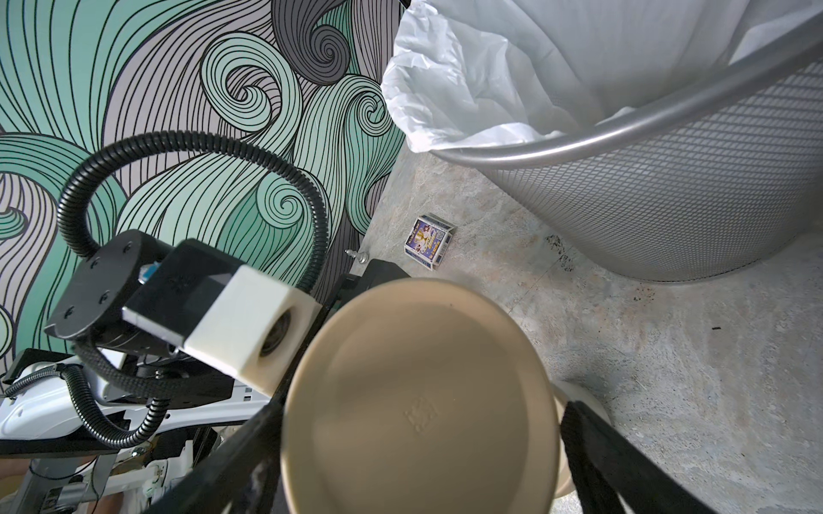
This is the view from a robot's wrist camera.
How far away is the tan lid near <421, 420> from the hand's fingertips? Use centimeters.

Approximately 0.9 cm

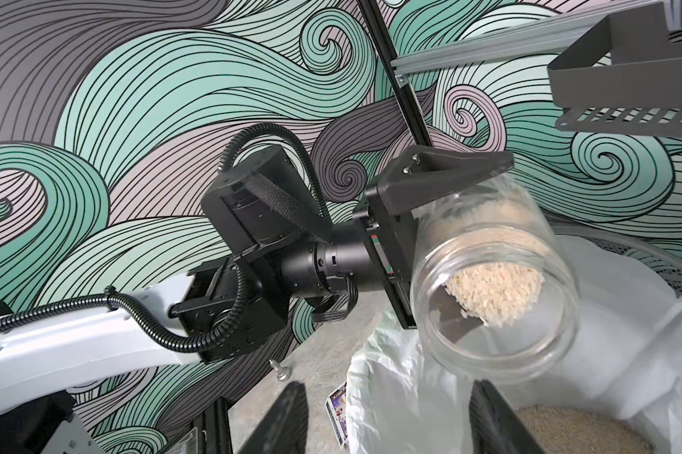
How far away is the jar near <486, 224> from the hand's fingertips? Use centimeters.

Approximately 10.0 cm

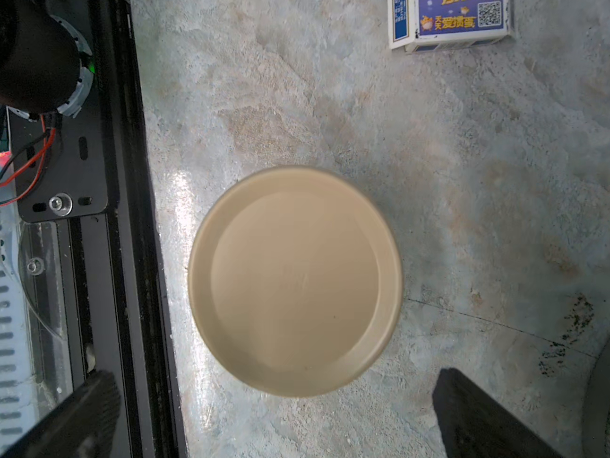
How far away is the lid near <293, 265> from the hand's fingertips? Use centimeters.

Approximately 4.1 cm

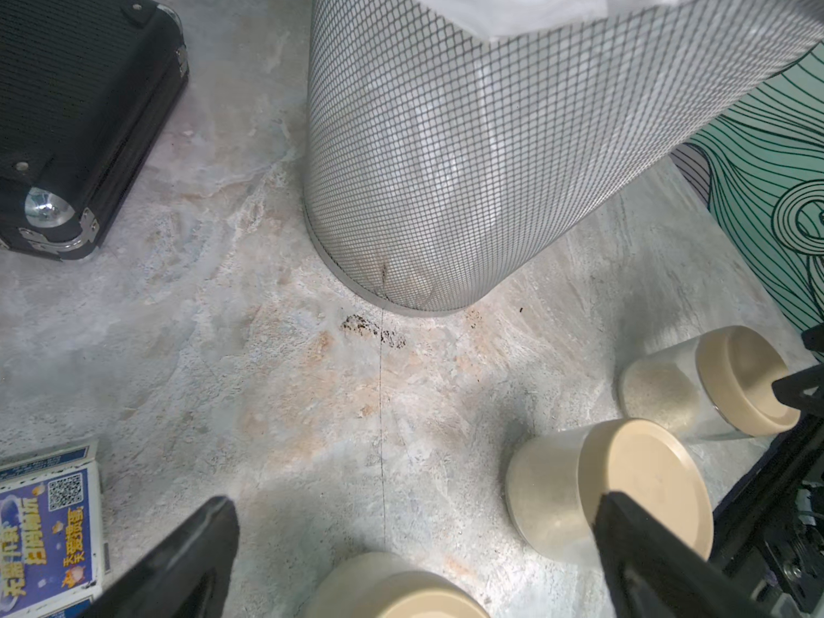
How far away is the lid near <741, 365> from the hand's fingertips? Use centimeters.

Approximately 33.4 cm

